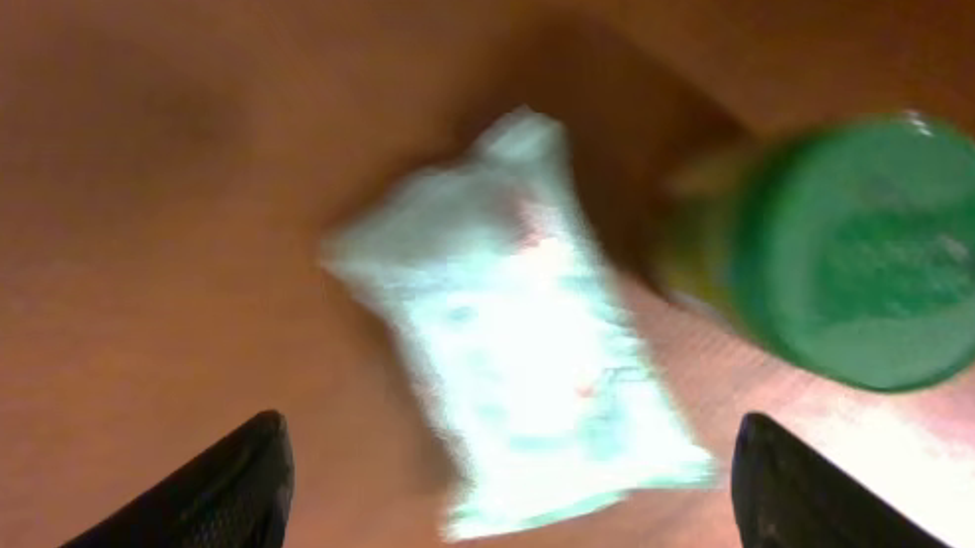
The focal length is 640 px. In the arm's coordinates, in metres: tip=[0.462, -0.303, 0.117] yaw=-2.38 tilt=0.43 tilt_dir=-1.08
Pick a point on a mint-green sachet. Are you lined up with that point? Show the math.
Mint-green sachet: at (467, 262)
Going straight down, the gripper lands at: (466, 329)
Error right in the picture ≈ 0.000 m
Error up in the picture ≈ 0.019 m
Picture right, in the arm's axes = (cos(yaw), sin(yaw)) = (cos(-2.38), sin(-2.38)) = (-0.724, -0.690)
Picture up, in the arm's axes = (-sin(yaw), cos(yaw)) = (0.690, -0.724)
Move = error right × picture right + error up × picture up = 0.000 × (-0.724, -0.690) + 0.019 × (0.690, -0.724) = (0.013, -0.014) m
Goal = tip + move = (0.462, -0.303) + (0.013, -0.014) = (0.475, -0.317) m
Length of the move = √(0.013² + (-0.014)²) = 0.019 m
Lined up (within 0.02 m)? 0.019 < 0.02, so yes
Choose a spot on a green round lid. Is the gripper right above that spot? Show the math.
Green round lid: at (881, 224)
Going straight down, the gripper lands at: (466, 329)
Error right in the picture ≈ 0.090 m
Error up in the picture ≈ 0.032 m
Picture right, in the arm's axes = (cos(yaw), sin(yaw)) = (cos(-2.38), sin(-2.38)) = (-0.724, -0.690)
Picture up, in the arm's axes = (-sin(yaw), cos(yaw)) = (0.690, -0.724)
Move = error right × picture right + error up × picture up = 0.090 × (-0.724, -0.690) + 0.032 × (0.690, -0.724) = (-0.043, -0.085) m
Goal = tip + move = (0.462, -0.303) + (-0.043, -0.085) = (0.419, -0.388) m
Length of the move = √((-0.043)² + (-0.085)²) = 0.095 m
Lined up (within 0.02 m)? 0.095 ≥ 0.02, so no
